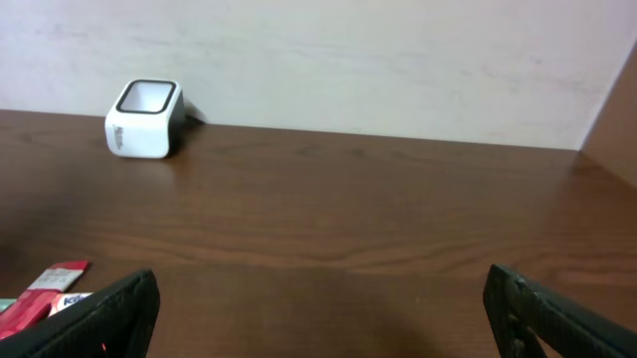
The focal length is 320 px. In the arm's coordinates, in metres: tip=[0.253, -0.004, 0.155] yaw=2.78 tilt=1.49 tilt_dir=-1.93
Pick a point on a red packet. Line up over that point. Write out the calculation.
Red packet: pixel (27, 311)
Going straight down, the gripper lands: below the image
Offset right in the image ≈ -0.215 m
Offset up in the image ≈ 0.096 m
Image right, in the arm's axes = (cos(yaw), sin(yaw)) = (cos(2.78), sin(2.78)) = (-0.935, 0.354)
Image up, in the arm's axes = (-sin(yaw), cos(yaw)) = (-0.354, -0.935)
Move = offset right * image right + offset up * image up = -0.215 * (-0.935, 0.354) + 0.096 * (-0.354, -0.935) = (0.167, -0.166) m
Target = tip + move = (0.253, -0.004) + (0.167, -0.166) = (0.420, -0.170) m
Distance to move = sqrt(0.167^2 + (-0.166)^2) = 0.235 m
Lined up to begin with (within 0.02 m)? 0.235 >= 0.02, so no
